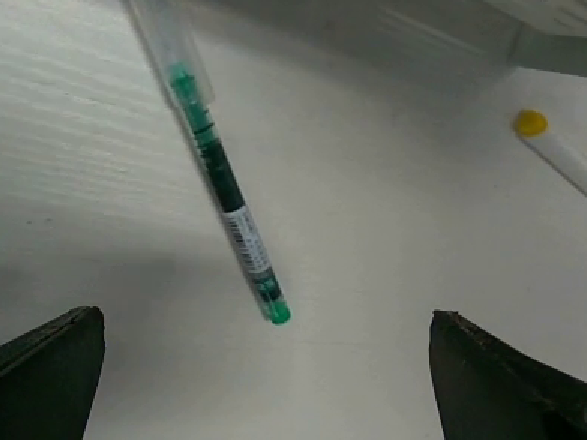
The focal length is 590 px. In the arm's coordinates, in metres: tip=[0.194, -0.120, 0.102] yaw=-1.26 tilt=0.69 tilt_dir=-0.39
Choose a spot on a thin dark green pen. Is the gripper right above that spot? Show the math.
Thin dark green pen: at (218, 168)
Spot straight below the gripper: (161, 224)
Error right in the image ≈ 0.020 m
Error up in the image ≈ 0.021 m
Image right, in the arm's axes = (cos(yaw), sin(yaw)) = (cos(-1.26), sin(-1.26)) = (0.306, -0.952)
Image up, in the arm's axes = (-sin(yaw), cos(yaw)) = (0.952, 0.306)
Move = error right × image right + error up × image up = 0.020 × (0.306, -0.952) + 0.021 × (0.952, 0.306) = (0.026, -0.013) m
Target = tip + move = (0.194, -0.120) + (0.026, -0.013) = (0.220, -0.133) m
Distance to move = √(0.026² + (-0.013)²) = 0.029 m
Lined up (within 0.02 m)? 0.029 ≥ 0.02, so no
